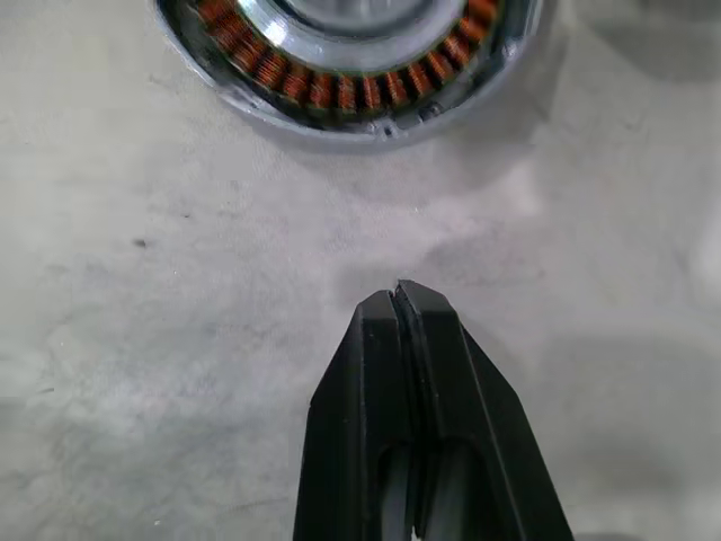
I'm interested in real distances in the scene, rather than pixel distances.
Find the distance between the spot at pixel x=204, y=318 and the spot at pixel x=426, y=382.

7.3 centimetres.

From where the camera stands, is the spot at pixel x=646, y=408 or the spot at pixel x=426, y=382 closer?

The spot at pixel x=426, y=382.

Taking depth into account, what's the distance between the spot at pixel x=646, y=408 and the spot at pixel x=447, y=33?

11.9 centimetres.

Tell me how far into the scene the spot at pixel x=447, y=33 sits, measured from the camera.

10.8 centimetres.

